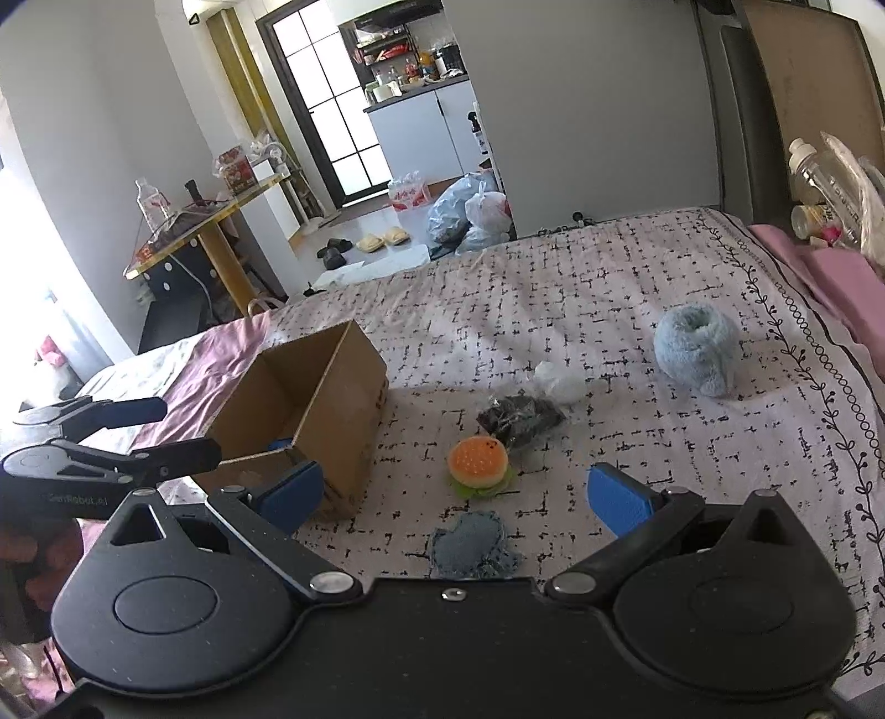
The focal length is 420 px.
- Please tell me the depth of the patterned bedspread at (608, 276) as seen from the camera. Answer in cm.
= 54.8
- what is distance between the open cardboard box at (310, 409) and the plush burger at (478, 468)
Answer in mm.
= 151
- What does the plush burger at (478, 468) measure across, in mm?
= 50
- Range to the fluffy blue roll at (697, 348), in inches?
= 13.0
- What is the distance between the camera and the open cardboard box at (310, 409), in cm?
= 34.0
